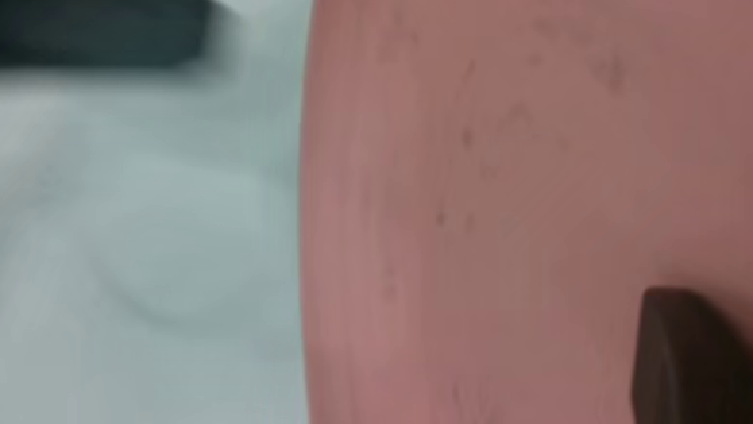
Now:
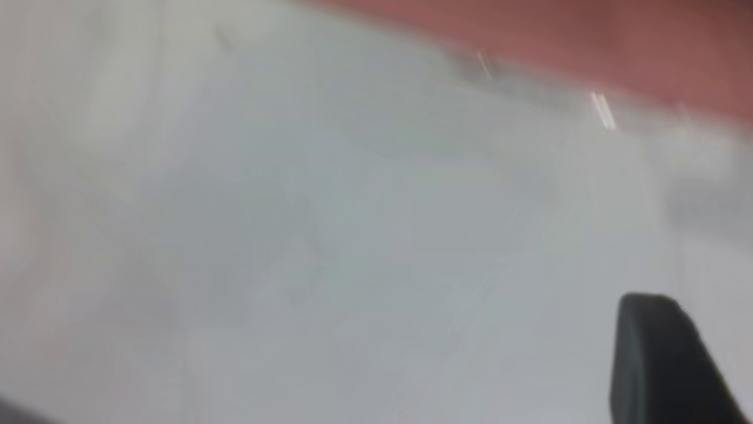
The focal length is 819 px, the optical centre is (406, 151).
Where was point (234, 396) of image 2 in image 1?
out of view
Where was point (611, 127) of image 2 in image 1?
out of view
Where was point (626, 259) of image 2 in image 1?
out of view
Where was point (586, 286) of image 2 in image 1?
out of view
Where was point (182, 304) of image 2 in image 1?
out of view
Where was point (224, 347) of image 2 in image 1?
out of view
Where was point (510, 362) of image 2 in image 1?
out of view
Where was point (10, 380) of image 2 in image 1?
out of view
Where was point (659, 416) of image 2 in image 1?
on the gripper
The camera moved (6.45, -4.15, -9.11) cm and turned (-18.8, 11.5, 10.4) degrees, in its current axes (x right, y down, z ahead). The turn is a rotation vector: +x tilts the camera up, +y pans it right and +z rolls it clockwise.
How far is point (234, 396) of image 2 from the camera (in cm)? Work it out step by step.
Match in image 1: out of view, so can't triangulate
Estimated depth ≈ 42.5 cm
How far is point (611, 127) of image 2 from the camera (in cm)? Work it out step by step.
Match in image 1: out of view, so can't triangulate
Estimated depth ≈ 35.2 cm
